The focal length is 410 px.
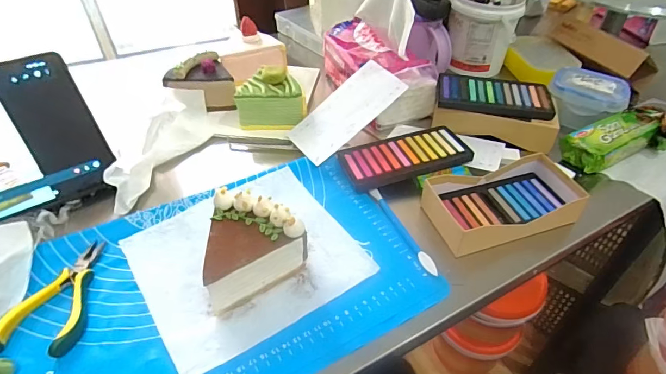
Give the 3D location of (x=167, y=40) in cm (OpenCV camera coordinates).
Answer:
(-72.9, -64.9, 196.4)

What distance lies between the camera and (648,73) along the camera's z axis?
661 mm

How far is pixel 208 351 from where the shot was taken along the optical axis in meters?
0.35

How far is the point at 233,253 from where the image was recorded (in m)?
0.36

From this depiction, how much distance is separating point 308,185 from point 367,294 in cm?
17.0

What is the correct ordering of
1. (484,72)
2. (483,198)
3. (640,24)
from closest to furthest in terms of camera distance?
(483,198), (484,72), (640,24)

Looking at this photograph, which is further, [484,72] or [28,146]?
[484,72]

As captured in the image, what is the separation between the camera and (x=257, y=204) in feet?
1.26

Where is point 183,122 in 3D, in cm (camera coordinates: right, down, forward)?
(-19.9, -8.6, 58.6)

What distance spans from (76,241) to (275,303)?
21.7 centimetres

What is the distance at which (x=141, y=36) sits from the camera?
1951 mm

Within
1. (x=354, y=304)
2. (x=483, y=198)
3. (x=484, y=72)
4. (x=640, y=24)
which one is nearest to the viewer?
(x=354, y=304)

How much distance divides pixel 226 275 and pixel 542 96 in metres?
0.47

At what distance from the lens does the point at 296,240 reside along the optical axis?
37.7 centimetres

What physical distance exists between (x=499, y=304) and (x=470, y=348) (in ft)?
0.48

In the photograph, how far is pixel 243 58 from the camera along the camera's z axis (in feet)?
2.11

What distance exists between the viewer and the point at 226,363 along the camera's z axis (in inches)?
13.35

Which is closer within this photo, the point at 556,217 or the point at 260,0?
the point at 556,217

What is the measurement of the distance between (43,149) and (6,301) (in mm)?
170

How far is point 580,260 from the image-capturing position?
1.28m

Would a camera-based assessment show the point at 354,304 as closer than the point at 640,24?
Yes

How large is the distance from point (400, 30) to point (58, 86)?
399 mm

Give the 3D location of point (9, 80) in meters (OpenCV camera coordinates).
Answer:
(-0.326, -0.107, 0.461)
